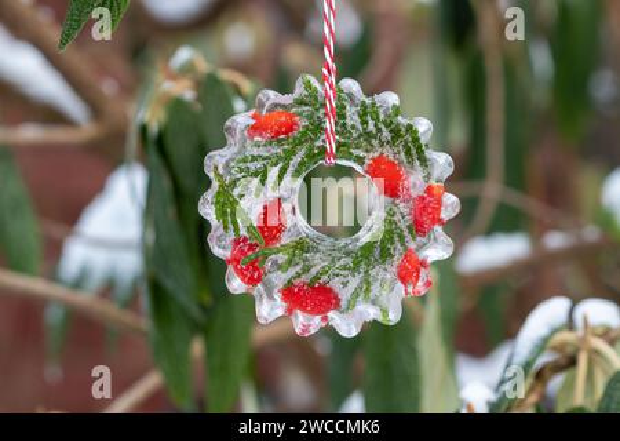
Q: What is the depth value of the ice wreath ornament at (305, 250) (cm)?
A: 60.9 cm.
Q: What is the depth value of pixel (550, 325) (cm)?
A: 74.7 cm.
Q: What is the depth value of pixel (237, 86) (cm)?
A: 83.6 cm.
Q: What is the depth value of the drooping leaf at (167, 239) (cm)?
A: 83.0 cm.
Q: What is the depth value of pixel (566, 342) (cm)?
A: 75.0 cm.
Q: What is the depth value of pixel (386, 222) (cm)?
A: 60.5 cm.
